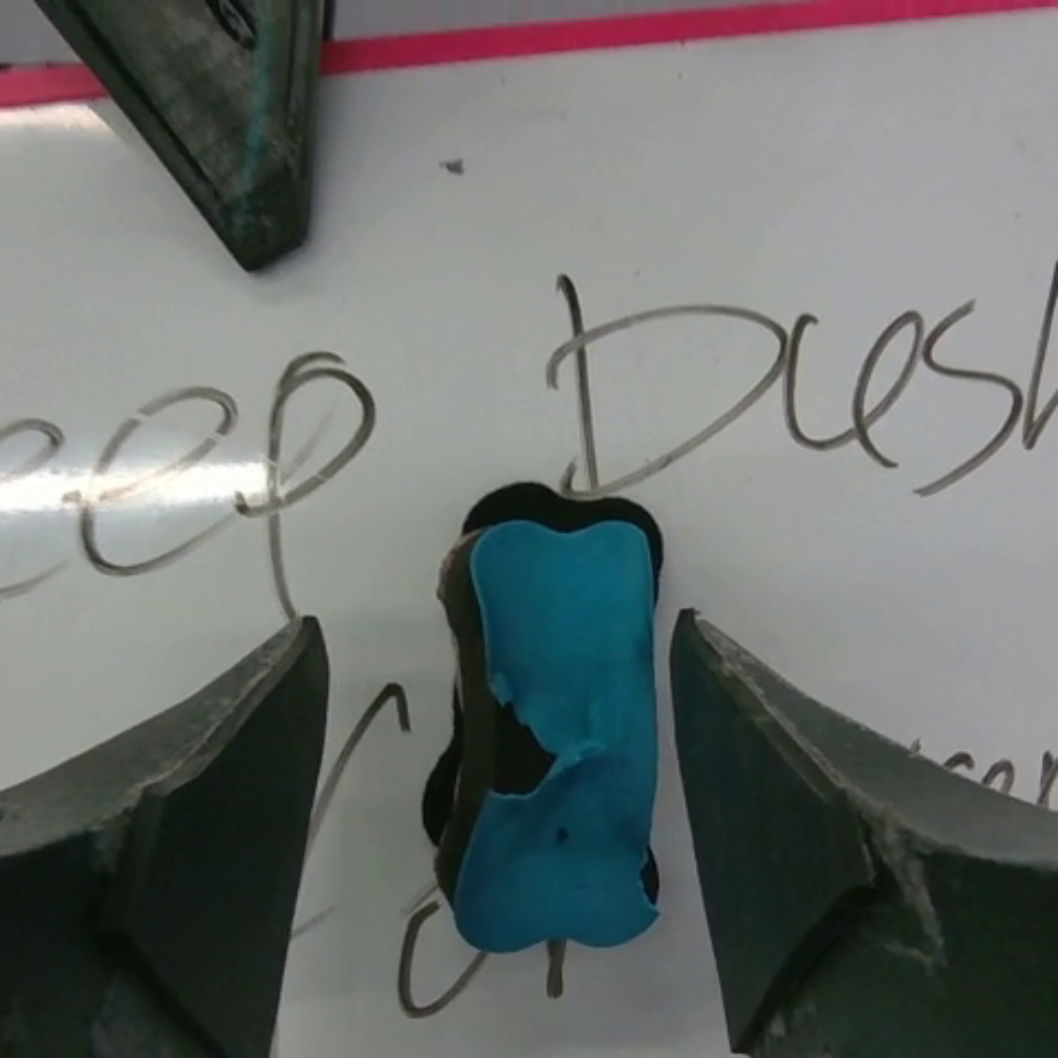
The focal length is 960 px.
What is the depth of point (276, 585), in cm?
17.2
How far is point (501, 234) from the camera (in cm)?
18.2
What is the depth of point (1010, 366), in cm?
20.6
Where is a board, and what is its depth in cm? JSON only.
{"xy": [858, 197], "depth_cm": 19.8}
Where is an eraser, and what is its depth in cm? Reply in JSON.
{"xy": [563, 728], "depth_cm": 15.7}
